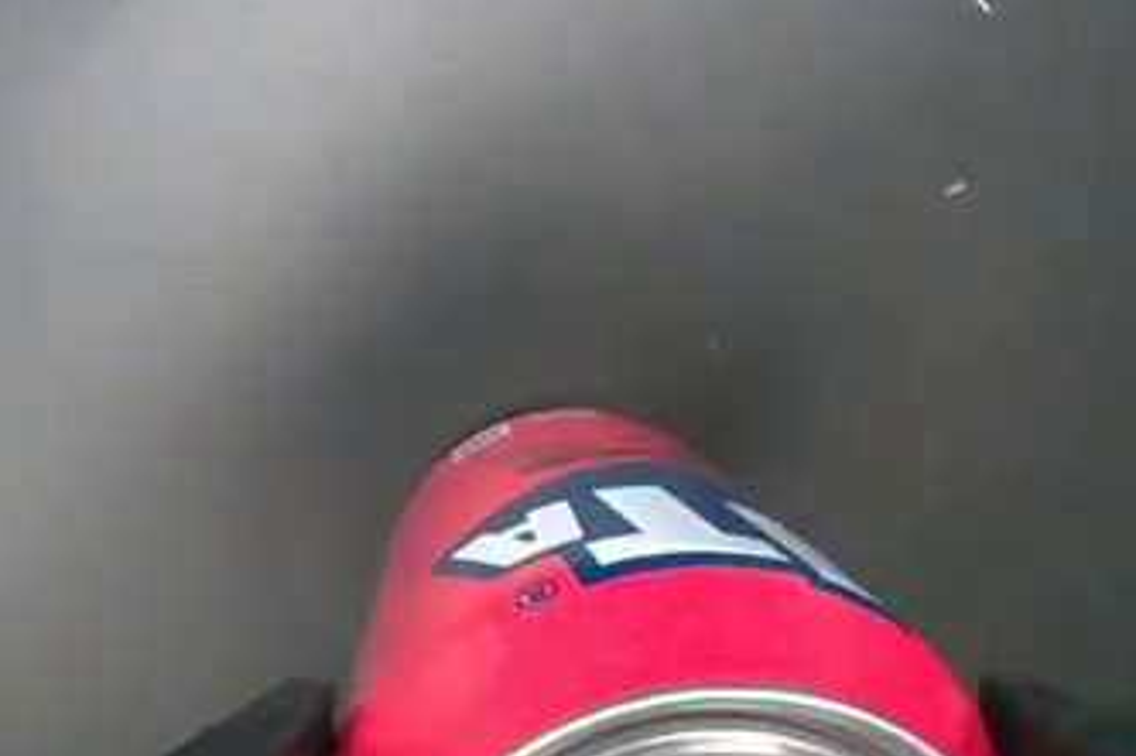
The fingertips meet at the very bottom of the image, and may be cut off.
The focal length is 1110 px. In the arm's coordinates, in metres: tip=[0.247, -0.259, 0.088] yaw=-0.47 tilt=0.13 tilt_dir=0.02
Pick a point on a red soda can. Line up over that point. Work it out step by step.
Red soda can: at (644, 627)
Going straight down, the gripper lands at: (652, 732)
Offset right in the image ≈ -0.005 m
Offset up in the image ≈ 0.020 m
Image right, in the arm's axes = (cos(yaw), sin(yaw)) = (cos(-0.47), sin(-0.47)) = (0.892, -0.453)
Image up, in the arm's axes = (-sin(yaw), cos(yaw)) = (0.453, 0.892)
Move = offset right * image right + offset up * image up = -0.005 * (0.892, -0.453) + 0.020 * (0.453, 0.892) = (0.005, 0.020) m
Goal = tip + move = (0.247, -0.259) + (0.005, 0.020) = (0.252, -0.239) m
Distance to move = sqrt(0.005^2 + 0.020^2) = 0.021 m
Lined up to begin with (within 0.02 m)? 0.021 >= 0.02, so no
